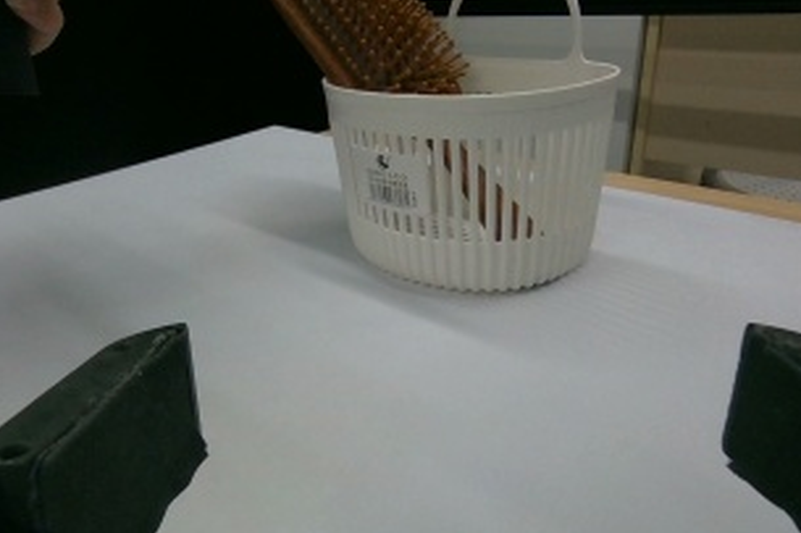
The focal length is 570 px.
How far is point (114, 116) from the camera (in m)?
0.800
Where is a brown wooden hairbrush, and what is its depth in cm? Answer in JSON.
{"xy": [374, 38], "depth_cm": 31.5}
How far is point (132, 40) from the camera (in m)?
0.804
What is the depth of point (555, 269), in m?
0.300
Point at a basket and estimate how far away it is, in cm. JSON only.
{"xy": [474, 169], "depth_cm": 26.4}
